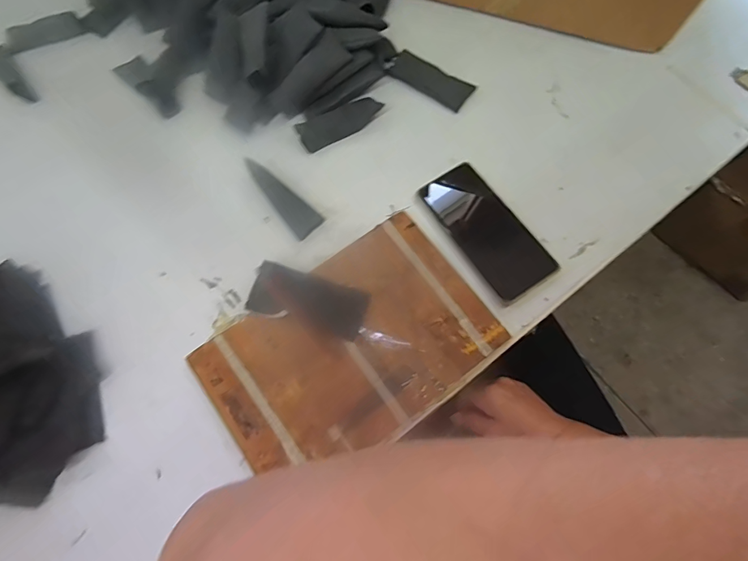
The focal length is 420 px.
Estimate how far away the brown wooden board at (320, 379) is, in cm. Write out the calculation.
Endpoints: (234, 439), (467, 283)
Physical size ≈ 27.6 cm
Size in the image = √((467 - 234)² + (439 - 283)²) = 280 px
Distance from the camera = focal length · physical size / size in the image = 420 · 27.6 / 280 = 41.4 cm
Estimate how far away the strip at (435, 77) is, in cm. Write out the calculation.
Endpoints: (393, 59), (466, 100)
Physical size ≈ 10.6 cm
Size in the image = √((466 - 393)² + (100 - 59)²) = 84 px
Distance from the camera = focal length · physical size / size in the image = 420 · 10.6 / 84 = 53.0 cm
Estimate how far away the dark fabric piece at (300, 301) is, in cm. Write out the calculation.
Endpoints: (252, 285), (364, 320)
Physical size ≈ 11.9 cm
Size in the image = √((364 - 252)² + (320 - 285)²) = 117 px
Distance from the camera = focal length · physical size / size in the image = 420 · 11.9 / 117 = 42.7 cm
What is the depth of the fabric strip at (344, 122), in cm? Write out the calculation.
Endpoints: (300, 141), (383, 103)
Physical size ≈ 10.9 cm
Size in the image = √((383 - 300)² + (141 - 103)²) = 91 px
Distance from the camera = focal length · physical size / size in the image = 420 · 10.9 / 91 = 50.3 cm
